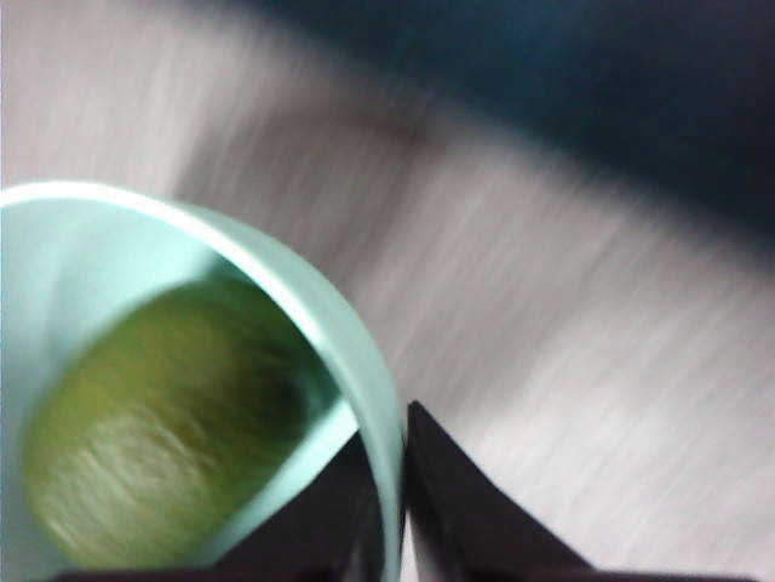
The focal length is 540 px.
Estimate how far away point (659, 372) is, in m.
0.148
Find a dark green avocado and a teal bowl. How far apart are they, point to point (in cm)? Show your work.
Dark green avocado: at (156, 424), depth: about 11.6 cm
Teal bowl: at (302, 302), depth: about 9.2 cm
Gap in the image plane: about 4.4 cm
Depth gap = 11.6 - 9.2 = 2.4 cm
Straight-line distance = sqrt(gap in the image plane^2 + depth gap^2) = sqrt(4.4^2 + 2.4^2) = 5.0 cm
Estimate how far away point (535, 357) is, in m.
0.154
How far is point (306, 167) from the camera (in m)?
0.154
